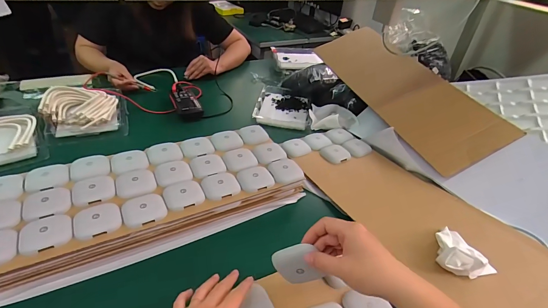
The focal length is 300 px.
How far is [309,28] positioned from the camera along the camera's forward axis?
191.1 centimetres

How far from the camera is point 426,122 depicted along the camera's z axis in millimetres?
779

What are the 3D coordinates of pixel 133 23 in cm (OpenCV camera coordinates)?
(-48.1, -44.4, 103.4)

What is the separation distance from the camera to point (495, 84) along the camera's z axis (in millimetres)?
835

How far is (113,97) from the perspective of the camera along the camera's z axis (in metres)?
0.826

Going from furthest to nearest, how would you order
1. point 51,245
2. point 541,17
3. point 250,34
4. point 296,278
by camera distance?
1. point 250,34
2. point 541,17
3. point 51,245
4. point 296,278

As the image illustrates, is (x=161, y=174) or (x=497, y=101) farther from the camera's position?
(x=497, y=101)

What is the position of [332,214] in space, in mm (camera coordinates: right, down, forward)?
(119, 123, 616)

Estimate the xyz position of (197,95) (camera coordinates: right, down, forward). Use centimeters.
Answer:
(-23.9, -18.3, 94.1)

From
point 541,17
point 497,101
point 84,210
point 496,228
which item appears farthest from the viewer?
point 541,17

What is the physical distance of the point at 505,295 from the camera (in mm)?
459

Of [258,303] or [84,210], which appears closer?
[258,303]

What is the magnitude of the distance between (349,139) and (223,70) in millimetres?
552

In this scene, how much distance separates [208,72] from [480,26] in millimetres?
1053

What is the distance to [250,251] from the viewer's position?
2.094 feet

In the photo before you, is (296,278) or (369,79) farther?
(369,79)

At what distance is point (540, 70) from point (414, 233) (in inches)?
34.91

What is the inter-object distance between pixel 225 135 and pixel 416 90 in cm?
50.7

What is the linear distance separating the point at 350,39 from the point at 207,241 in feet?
2.353

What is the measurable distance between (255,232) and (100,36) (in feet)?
2.948

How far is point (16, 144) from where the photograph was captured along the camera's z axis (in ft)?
2.228

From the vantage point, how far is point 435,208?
59.2 centimetres

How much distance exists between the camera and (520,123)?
2.372 ft
